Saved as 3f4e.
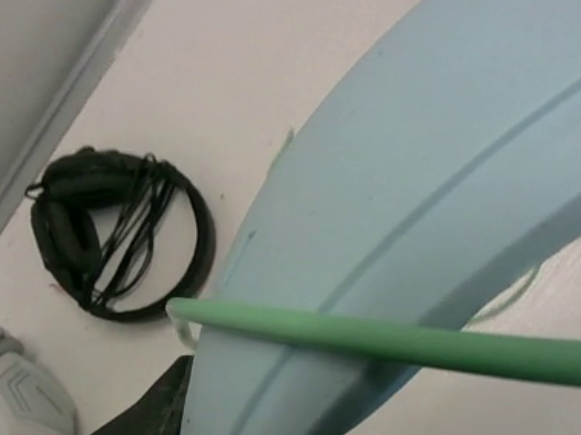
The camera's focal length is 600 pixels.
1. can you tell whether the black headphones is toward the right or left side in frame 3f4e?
left
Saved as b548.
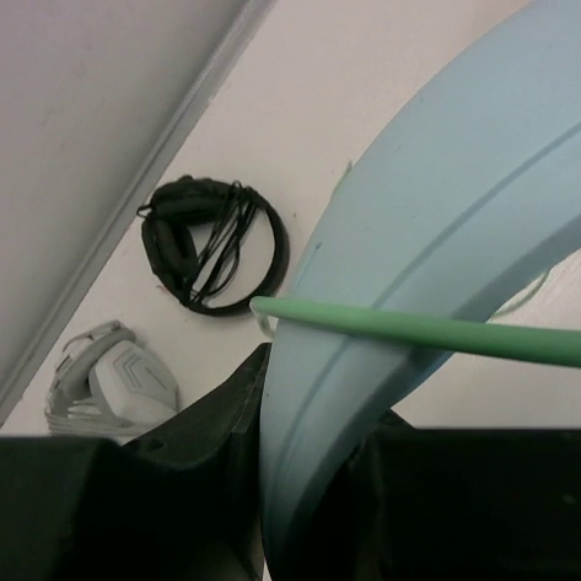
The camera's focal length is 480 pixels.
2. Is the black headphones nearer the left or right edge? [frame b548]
left
